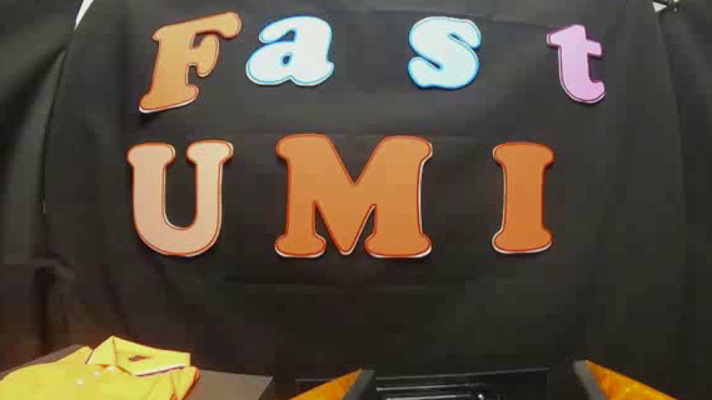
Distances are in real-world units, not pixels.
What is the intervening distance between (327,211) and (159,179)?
47.3cm

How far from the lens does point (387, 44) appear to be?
0.98 m

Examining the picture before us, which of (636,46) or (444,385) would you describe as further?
(636,46)

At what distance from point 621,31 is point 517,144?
23.87 inches

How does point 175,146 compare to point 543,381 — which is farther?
point 175,146

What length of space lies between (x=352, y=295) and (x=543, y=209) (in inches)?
21.03

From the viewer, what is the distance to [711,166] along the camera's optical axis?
80.4 centimetres

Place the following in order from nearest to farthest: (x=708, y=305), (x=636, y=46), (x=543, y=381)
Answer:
1. (x=543, y=381)
2. (x=708, y=305)
3. (x=636, y=46)

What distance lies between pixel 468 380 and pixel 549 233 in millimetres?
554

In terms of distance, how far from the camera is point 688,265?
0.87 metres

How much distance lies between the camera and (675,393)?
2.720 ft

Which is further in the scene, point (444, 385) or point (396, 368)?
point (396, 368)

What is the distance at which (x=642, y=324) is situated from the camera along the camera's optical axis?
88.6cm

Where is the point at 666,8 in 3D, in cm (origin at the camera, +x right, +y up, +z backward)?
(100.4, 79.9, -92.9)

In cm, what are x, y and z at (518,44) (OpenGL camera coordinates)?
(42.0, 50.0, -96.8)

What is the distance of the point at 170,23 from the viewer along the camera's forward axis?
1008 mm

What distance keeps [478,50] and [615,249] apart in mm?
727

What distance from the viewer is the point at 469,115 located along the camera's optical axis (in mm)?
955

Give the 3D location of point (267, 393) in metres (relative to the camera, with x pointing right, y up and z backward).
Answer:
(-0.153, -0.317, -0.522)

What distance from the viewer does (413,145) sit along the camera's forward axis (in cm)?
95.2

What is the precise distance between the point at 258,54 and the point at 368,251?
65.1cm

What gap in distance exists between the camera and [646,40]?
0.95m

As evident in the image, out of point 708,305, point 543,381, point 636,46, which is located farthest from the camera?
point 636,46
